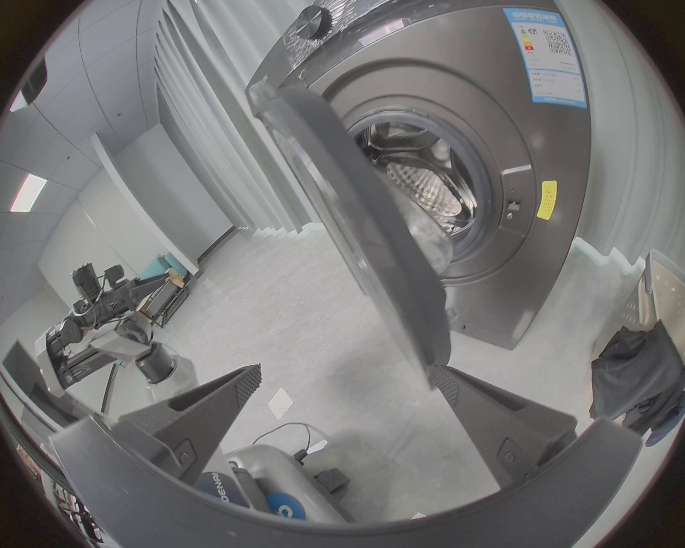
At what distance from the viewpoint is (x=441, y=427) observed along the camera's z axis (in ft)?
1.226

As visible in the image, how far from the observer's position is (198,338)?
3.916 feet

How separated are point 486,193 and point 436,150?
339 millimetres

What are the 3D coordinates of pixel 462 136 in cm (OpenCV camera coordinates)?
(15.4, -17.7, 17.9)

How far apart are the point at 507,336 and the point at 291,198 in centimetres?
155.4

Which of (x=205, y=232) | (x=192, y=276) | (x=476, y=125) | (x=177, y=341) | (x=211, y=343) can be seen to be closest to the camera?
(x=476, y=125)

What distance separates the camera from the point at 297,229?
1.511m

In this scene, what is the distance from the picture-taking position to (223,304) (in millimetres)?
1382

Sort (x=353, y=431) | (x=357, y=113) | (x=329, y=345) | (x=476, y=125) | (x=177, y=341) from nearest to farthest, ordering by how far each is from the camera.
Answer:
(x=476, y=125), (x=357, y=113), (x=353, y=431), (x=329, y=345), (x=177, y=341)

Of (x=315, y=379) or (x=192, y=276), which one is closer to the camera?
(x=315, y=379)

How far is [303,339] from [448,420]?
2.122 feet

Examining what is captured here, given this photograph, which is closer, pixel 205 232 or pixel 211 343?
pixel 211 343

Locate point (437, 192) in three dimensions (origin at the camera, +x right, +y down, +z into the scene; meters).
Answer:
(0.309, -0.266, 0.536)

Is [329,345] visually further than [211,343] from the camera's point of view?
No

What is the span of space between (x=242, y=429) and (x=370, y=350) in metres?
0.654

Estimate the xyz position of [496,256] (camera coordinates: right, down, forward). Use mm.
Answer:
(265, -30, 263)

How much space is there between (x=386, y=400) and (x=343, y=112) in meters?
0.715

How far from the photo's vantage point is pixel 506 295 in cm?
29.4

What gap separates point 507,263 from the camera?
9.98 inches

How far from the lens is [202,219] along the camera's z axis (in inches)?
98.90

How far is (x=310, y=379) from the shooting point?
25.74 inches

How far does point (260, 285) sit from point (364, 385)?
107.2cm

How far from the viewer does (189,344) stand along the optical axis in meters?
1.177
